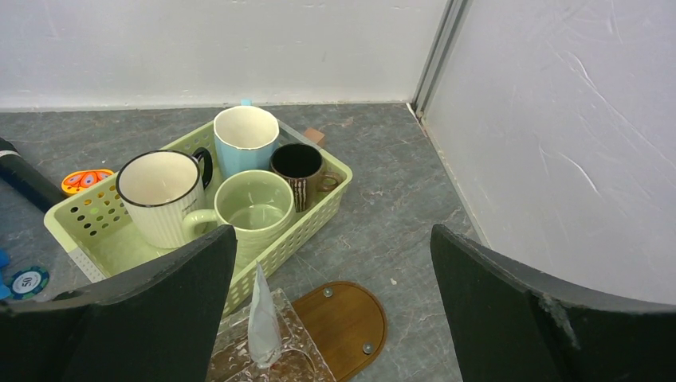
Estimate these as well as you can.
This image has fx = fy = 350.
Say whether the arm needs to shift left or right to align with the dark mug at (299, 166).
a: right b: left
-> b
The green mug at (254, 205) — left of the gripper or not?
a: Yes b: No
-> a
How far sideways must you move the gripper to be aligned with the brown tray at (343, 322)?
-> 9 mm right.
what's the side-to-side gap from the fingers to the white tube
a: 54 mm right b: 54 mm left
-> b
Approach-axis distance from fingertips to the dark mug at (299, 166), please.
a: 383 mm b: 240 mm
-> b
Is the pale green basket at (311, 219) left or right of the gripper, and by how much?
a: 29 mm left b: 29 mm right
-> a
how far sideways is the blue mug at (246, 135) from the tool tip
a: 118 mm right b: 118 mm left
-> b
